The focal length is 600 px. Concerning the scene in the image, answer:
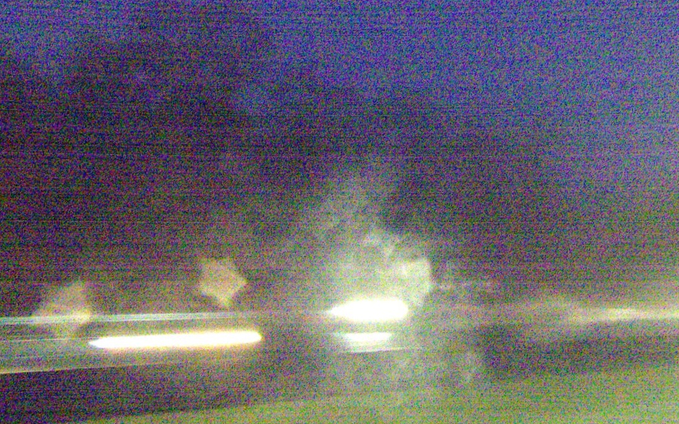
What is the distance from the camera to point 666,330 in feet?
24.7

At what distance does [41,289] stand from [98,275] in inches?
120

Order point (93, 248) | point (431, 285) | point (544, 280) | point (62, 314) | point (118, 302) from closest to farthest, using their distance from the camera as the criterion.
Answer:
point (62, 314) → point (118, 302) → point (93, 248) → point (431, 285) → point (544, 280)

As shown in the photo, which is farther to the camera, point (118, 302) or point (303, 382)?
point (118, 302)

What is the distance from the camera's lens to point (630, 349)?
7.07 m

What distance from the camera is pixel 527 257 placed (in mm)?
55293

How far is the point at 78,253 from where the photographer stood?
108ft

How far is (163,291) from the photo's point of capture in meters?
32.2

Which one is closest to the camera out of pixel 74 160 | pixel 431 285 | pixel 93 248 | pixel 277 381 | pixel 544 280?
pixel 277 381

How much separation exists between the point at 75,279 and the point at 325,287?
14.1 m

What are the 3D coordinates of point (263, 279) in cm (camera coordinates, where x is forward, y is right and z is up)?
(3602, -452, -390)

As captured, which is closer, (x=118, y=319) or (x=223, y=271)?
(x=118, y=319)

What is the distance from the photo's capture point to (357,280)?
39.0 m

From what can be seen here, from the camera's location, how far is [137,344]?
1707 centimetres

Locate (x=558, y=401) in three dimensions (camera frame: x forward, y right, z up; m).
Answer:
(3.47, 1.32, -1.10)

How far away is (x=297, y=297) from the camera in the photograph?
35173 millimetres

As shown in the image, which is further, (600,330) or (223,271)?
(223,271)

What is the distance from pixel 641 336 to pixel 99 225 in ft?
111

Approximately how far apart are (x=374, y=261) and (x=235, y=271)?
10.4 metres

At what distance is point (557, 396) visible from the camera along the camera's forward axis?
11.3 feet

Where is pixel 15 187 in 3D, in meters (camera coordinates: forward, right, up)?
(35.05, -18.25, 1.26)

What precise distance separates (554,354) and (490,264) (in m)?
47.8

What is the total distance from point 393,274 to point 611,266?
1065 inches
